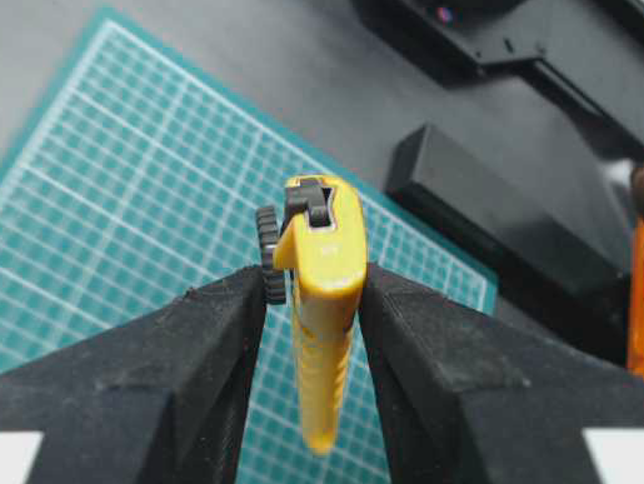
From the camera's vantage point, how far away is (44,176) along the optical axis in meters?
0.35

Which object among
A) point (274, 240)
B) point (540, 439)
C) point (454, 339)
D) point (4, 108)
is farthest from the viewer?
point (4, 108)

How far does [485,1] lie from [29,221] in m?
0.31

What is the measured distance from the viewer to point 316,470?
1.282ft

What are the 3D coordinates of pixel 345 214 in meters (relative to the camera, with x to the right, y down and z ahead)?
(0.004, -0.005, 0.139)

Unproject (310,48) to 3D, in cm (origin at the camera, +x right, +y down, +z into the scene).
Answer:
(-0.7, -11.2, 47.1)

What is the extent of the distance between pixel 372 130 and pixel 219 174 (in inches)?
4.42

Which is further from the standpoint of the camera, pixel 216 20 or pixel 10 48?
pixel 216 20

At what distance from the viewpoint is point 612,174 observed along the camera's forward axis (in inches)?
24.18

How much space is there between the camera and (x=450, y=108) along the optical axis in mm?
527

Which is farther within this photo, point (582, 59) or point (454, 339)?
point (582, 59)

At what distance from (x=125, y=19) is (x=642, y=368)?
11.17 inches

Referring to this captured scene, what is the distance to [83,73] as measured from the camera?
379mm

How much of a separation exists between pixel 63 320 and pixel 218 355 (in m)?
0.25

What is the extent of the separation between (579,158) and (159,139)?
33.3cm

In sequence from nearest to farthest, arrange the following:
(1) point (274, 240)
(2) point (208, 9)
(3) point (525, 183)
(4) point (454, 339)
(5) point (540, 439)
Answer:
(5) point (540, 439)
(4) point (454, 339)
(1) point (274, 240)
(2) point (208, 9)
(3) point (525, 183)

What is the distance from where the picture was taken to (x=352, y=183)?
456mm

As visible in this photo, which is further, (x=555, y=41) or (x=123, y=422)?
(x=555, y=41)

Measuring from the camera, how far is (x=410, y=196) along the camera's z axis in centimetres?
46.0

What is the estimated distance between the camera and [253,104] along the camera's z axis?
0.43 meters

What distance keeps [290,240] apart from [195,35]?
12.22 inches

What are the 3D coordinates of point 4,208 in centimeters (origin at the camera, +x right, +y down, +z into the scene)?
(-13.4, -1.4, 33.9)

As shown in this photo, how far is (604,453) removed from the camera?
0.256 feet
